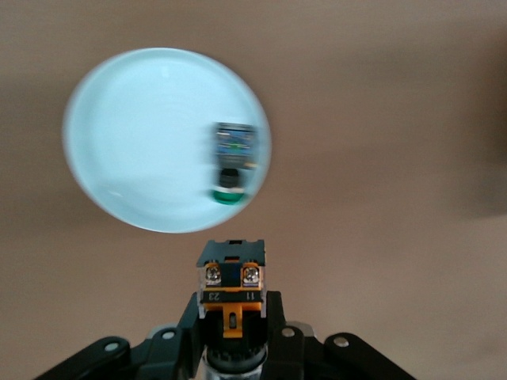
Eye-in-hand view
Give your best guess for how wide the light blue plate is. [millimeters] 194
